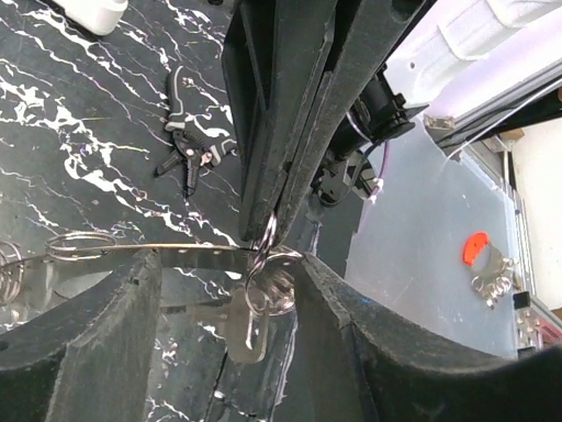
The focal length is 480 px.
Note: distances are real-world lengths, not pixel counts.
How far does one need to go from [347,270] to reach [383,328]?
1.709 ft

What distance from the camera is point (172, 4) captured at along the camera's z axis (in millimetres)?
586

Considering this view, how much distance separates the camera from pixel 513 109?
2.850 feet

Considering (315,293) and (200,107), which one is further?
(200,107)

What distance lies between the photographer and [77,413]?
6.8cm

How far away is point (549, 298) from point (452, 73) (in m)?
2.442

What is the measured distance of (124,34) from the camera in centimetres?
51.2

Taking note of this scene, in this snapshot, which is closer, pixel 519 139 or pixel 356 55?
pixel 356 55

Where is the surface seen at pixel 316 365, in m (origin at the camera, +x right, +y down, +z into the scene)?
(0.008, 0.035, 0.110)

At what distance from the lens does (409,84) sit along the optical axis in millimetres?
555

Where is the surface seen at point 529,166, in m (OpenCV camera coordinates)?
(1.617, -0.293, 3.261)

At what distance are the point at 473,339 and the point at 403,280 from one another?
160 millimetres

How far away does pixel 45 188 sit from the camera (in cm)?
38.2

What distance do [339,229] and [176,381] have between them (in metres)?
0.308

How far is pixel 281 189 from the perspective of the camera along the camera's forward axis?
0.472 ft

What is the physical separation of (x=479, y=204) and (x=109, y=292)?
0.938 m

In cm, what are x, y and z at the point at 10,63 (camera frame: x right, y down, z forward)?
(-24.6, -13.4, 40.4)

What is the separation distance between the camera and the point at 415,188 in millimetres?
805

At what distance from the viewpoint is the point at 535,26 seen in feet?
2.632

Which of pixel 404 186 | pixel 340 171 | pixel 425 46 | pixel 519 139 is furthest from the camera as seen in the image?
pixel 519 139

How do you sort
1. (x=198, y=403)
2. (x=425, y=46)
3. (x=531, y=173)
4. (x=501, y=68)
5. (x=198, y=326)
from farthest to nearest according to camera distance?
(x=531, y=173), (x=501, y=68), (x=425, y=46), (x=198, y=326), (x=198, y=403)

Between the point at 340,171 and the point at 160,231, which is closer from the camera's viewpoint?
the point at 160,231

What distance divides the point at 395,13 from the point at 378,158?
0.646 metres
